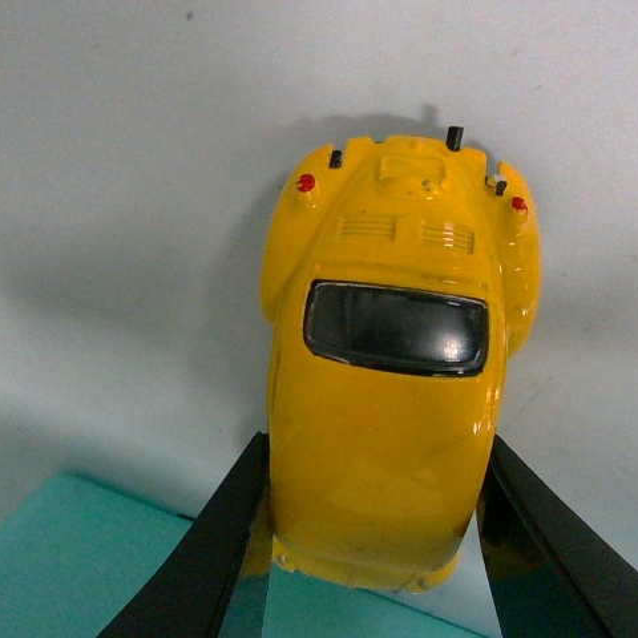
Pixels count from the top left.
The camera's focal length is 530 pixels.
Measured across, the toy @ (388, 386) comes to 35 millimetres.
The longest visible dimension of the toy @ (388, 386) is 76 millimetres.
From the lens, the toy @ (388, 386) is about 76 millimetres away.
